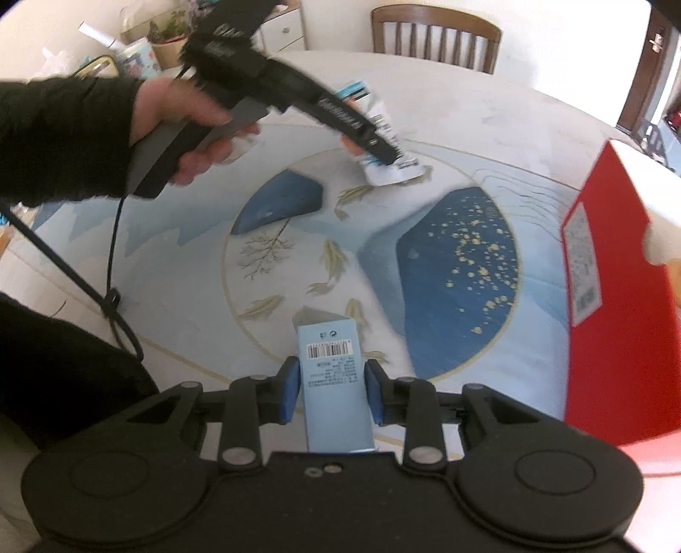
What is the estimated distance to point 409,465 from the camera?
5.3cm

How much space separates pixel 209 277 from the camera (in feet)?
0.800

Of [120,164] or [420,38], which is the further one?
[420,38]

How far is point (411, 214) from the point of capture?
10.17 inches

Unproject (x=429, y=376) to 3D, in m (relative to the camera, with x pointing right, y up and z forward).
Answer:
(0.061, -0.054, 0.190)

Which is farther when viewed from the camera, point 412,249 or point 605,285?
point 412,249

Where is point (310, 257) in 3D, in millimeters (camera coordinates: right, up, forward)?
(-18, 26, 244)

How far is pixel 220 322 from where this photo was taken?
22.2 cm

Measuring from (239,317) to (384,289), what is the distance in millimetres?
106

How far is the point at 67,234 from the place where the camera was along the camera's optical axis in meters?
0.306

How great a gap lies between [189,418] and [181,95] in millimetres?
196

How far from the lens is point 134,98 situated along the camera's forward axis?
6.18 inches

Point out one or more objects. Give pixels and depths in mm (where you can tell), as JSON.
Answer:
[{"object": "blue-patterned mat", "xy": [460, 255], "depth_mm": 233}, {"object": "red box", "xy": [613, 323]}, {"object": "pale blue carton", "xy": [332, 383], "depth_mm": 134}]

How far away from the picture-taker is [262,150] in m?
0.326

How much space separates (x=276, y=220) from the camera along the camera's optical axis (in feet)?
0.878

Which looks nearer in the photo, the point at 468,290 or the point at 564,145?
the point at 468,290

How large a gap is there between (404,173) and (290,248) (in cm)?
12.4

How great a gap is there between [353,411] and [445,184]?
0.765 ft
